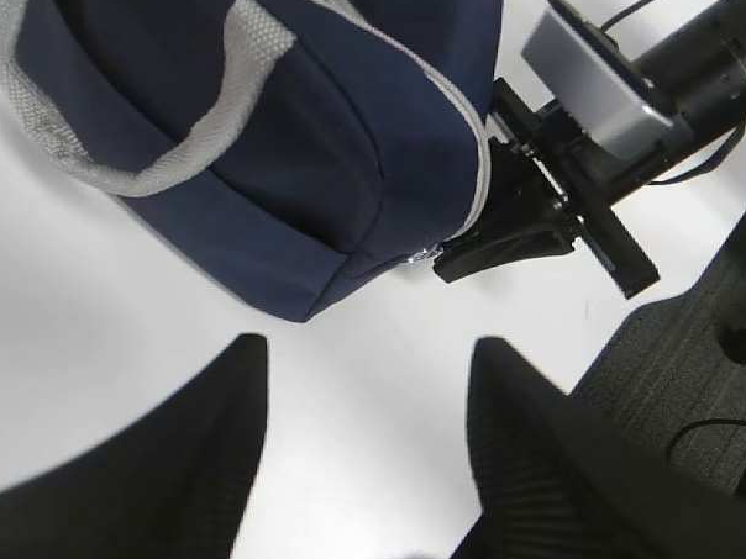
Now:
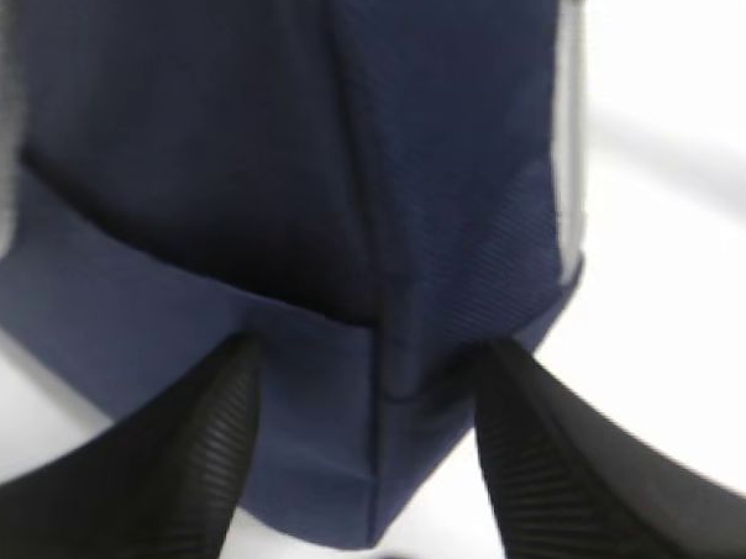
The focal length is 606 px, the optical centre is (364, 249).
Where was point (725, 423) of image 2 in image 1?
[574, 261]
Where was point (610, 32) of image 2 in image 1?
out of view
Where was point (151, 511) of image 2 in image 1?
on the gripper
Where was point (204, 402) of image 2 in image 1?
on the gripper
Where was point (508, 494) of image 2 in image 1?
on the gripper
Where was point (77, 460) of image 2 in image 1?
on the gripper
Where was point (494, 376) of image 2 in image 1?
on the gripper
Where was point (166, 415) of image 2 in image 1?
on the gripper
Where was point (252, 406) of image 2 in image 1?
on the gripper
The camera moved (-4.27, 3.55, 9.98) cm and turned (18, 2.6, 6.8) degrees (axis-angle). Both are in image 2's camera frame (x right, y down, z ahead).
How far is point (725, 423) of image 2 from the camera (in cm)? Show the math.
Same point in image 1: (574, 261)
Lens distortion: small
Corrected for the turn = (574, 261) rotated by (-18, -2.6, -6.8) degrees = (565, 432)
Shift in x = 565 - 725 = -160 px
Pixels from centre = 565 - 364 = 201 px
Depth = (focal length * move right - pixels from centre * move ahead) / shift = (606 * (-4.27) - 201 * 9.98) / (-160) = (-2587.62 - 2005.98) / (-160) = -4593.6 / (-160) = 28.7 cm
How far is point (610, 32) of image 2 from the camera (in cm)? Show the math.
Same point in image 1: out of view, so can't triangulate
Depth by eye ~ 47.7 cm
